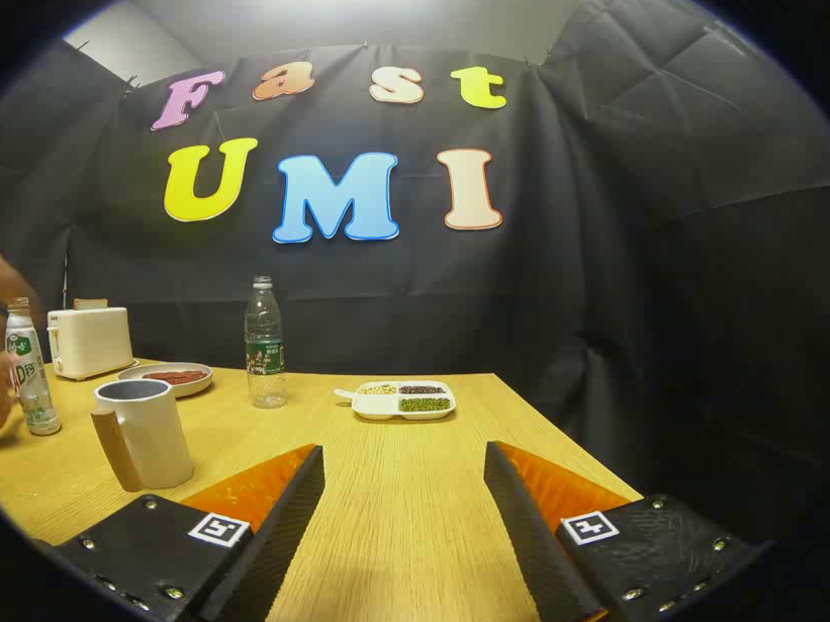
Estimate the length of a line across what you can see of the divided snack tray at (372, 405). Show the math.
Physical span ~ 16.1 cm
Edge pixels: (350, 400), (455, 400)
Span in the image = 455 - 350 = 105 px
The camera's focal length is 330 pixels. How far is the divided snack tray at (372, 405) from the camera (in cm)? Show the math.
Depth = focal length * physical span / span in the image = 330 * 16.1 / 105 = 50.6 cm
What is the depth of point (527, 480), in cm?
10.8
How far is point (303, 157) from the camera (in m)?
0.838
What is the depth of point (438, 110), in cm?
84.7
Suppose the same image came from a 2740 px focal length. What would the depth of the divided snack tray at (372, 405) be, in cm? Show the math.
Depth = focal length * physical span / span in the image = 2740 * 16.1 / 105 = 420.1 cm
